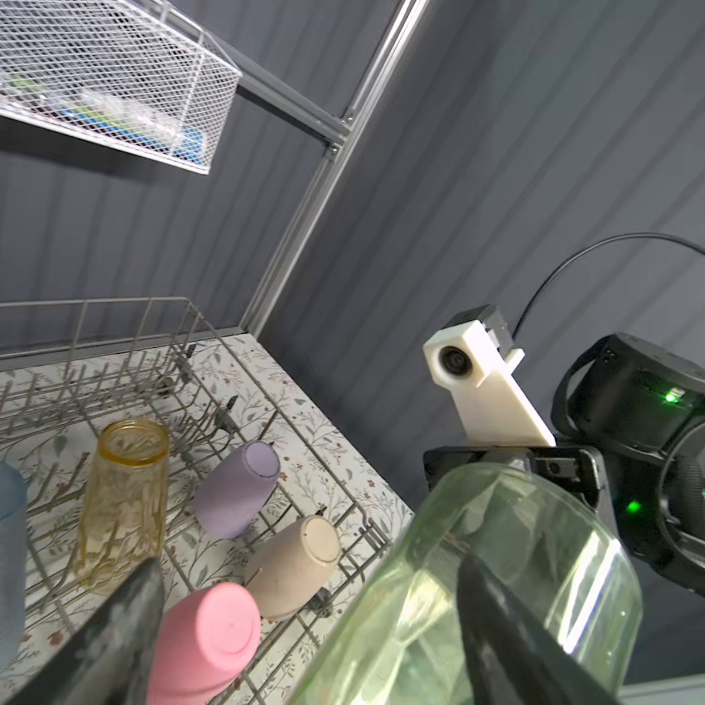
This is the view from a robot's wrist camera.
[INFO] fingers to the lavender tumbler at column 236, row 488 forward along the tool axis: 27 cm.
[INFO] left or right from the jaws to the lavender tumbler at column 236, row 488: Left.
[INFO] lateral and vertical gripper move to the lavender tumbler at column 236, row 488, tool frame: 8 cm to the left; 24 cm down.
